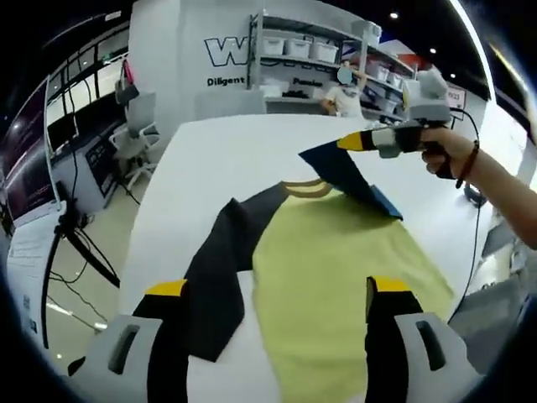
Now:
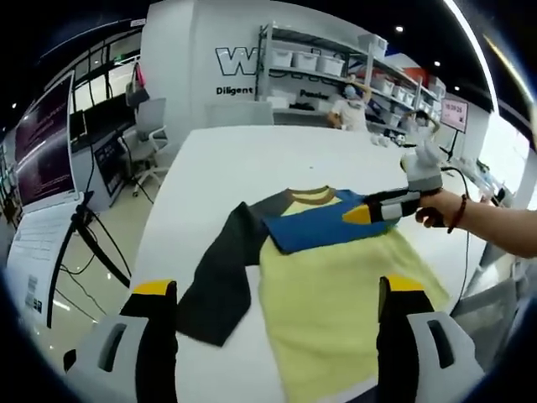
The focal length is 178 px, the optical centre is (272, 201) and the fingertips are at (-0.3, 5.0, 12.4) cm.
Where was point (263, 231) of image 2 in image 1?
[257, 230]
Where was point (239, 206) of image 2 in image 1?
[229, 204]
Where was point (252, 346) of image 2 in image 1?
[248, 360]
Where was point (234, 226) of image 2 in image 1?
[224, 226]
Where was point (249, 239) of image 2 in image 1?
[241, 240]
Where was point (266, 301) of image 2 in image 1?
[261, 309]
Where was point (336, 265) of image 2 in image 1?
[334, 265]
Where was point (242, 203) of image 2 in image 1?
[233, 200]
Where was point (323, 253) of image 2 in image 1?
[320, 251]
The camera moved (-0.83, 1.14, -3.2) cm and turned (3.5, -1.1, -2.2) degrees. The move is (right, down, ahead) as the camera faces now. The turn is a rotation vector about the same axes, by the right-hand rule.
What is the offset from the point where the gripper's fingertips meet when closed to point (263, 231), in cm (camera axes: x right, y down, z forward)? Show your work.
Same point in image 1: (257, 230)
Lens distortion: small
Without the rotation = (257, 230) rotated by (-3.5, 1.1, 2.2) degrees = (259, 241)
Disparity in y = 241 - 231 = 10 px
Pixels from centre = 241 - 201 = 40 px
Depth = (focal length * move down - pixels from centre * move ahead) / disparity = (178 * 1.14 - 40 * (-3.2)) / 10 = (202.92 - (-128)) / 10 = 330.92 / 10 = 33.1 cm
Right of the camera = (x - centre x) * depth / focal length = (263 - 272) * 33.1 / 178 = -1.7 cm
Down from the camera = (y - centre y) * depth / focal length = (231 - 201) * 33.1 / 178 = 5.6 cm
From the fingertips = (right, down, depth) - fingertips = (-1.7, 5.6, 33.1) - (-0.3, 5.0, 12.4) = (-1.4, 0.6, 20.7) cm
Would the fingertips close on that exact spot? no
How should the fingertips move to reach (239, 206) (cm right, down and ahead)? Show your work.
Same point in image 1: (229, 204)
Lens distortion: small
Without the rotation = (229, 204) rotated by (-3.5, 1.1, 2.2) degrees = (232, 213)
Disparity in x = 232 - 239 = -7 px, too small to triangulate
Depth by eye ~ 37.3 cm
Right of the camera = (x - centre x) * depth / focal length = (239 - 272) * 37.3 / 178 = -6.9 cm
Down from the camera = (y - centre y) * depth / focal length = (206 - 201) * 37.3 / 178 = 1.0 cm
From the fingertips = (right, down, depth) - fingertips = (-6.9, 1.0, 37.3) - (-0.3, 5.0, 12.4) = (-6.6, -4.0, 24.9) cm
Would the fingertips close on that exact spot? no
